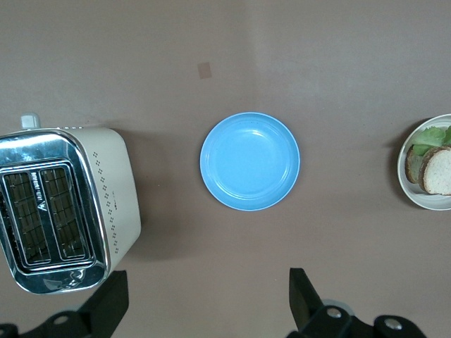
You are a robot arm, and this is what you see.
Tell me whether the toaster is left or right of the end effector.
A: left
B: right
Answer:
A
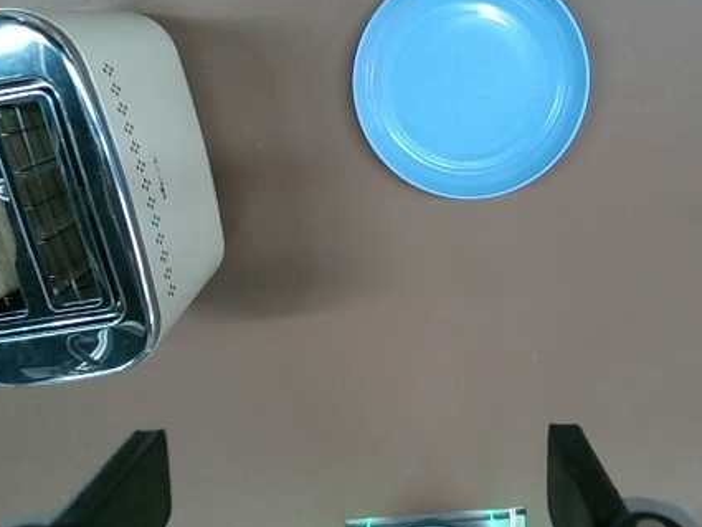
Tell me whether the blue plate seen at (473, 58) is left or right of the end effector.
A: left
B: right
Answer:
B
